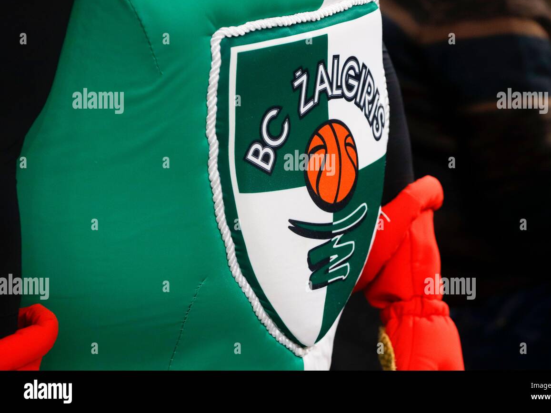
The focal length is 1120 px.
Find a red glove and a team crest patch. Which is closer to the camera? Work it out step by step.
Red glove: pixel (405, 283), depth ≈ 133.8 cm
Team crest patch: pixel (298, 159), depth ≈ 111.4 cm
Compare the depths: 111.4 < 133.8
Answer: team crest patch
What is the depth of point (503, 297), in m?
1.80
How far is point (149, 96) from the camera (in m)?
1.05
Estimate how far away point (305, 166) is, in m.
1.12
